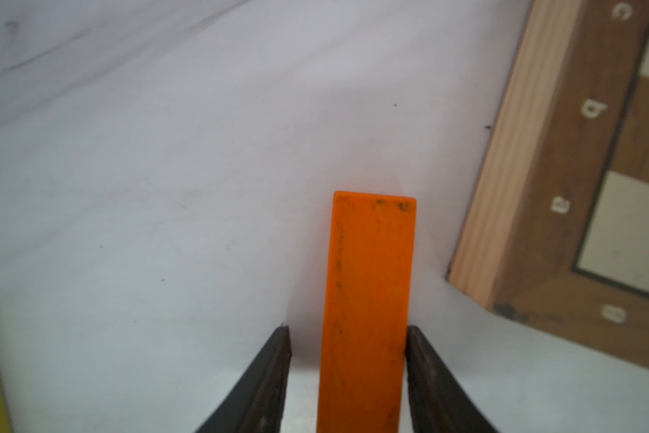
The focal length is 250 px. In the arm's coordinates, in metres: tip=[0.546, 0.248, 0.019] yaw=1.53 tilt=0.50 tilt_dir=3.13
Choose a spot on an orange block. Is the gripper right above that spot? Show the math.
Orange block: pixel (367, 297)
Spot straight below the gripper: (345, 344)
Gap right in the image ≈ 0.007 m
Gap up in the image ≈ 0.021 m
Image right, in the arm's axes = (cos(yaw), sin(yaw)) = (cos(1.53), sin(1.53)) = (0.041, 0.999)
Image up, in the arm's axes = (-sin(yaw), cos(yaw)) = (-0.999, 0.041)
Move = gap right · image right + gap up · image up = 0.007 · (0.041, 0.999) + 0.021 · (-0.999, 0.041) = (-0.021, 0.008) m
Goal = tip + move = (0.546, 0.248) + (-0.021, 0.008) = (0.525, 0.256) m
Distance to move = √((-0.021)² + 0.008²) = 0.022 m
Lined up (within 0.02 m)? 0.022 ≥ 0.02, so no
